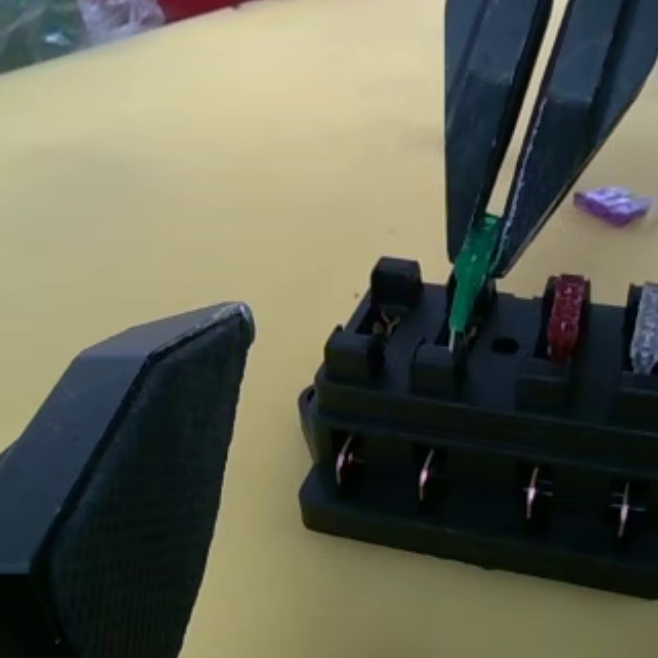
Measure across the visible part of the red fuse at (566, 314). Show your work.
Physical span ≈ 1.6 cm
Edges: (559, 361), (572, 276)
Span in the image = √((572 − 559)² + (361 − 276)²) = 86 px
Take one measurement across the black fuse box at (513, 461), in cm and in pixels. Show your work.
Physical span ≈ 5.0 cm
Edges: (494, 566), (547, 286)
Span in the image = √((547 − 494)² + (566 − 286)²) = 285 px
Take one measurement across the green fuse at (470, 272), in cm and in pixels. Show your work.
Physical span ≈ 2.3 cm
Edges: (449, 337), (490, 215)
Span in the image = √((490 − 449)² + (337 − 215)²) = 129 px
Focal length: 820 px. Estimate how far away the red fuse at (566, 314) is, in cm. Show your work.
Depth = focal length × physical span / span in the image = 820 × 1.6 / 86 = 15.3 cm
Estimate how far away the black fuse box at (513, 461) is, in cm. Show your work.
Depth = focal length × physical span / span in the image = 820 × 5.0 / 285 = 14.4 cm
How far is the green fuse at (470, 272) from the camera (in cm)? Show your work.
Depth = focal length × physical span / span in the image = 820 × 2.3 / 129 = 14.6 cm
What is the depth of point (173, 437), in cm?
7.6
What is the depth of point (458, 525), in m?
0.142
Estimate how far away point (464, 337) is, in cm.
14.4
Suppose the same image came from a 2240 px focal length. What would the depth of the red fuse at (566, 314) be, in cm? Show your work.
Depth = focal length × physical span / span in the image = 2240 × 1.6 / 86 = 41.7 cm
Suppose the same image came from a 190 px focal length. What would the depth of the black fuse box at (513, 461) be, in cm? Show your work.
Depth = focal length × physical span / span in the image = 190 × 5.0 / 285 = 3.3 cm
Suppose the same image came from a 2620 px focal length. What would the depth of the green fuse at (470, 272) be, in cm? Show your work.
Depth = focal length × physical span / span in the image = 2620 × 2.3 / 129 = 46.7 cm
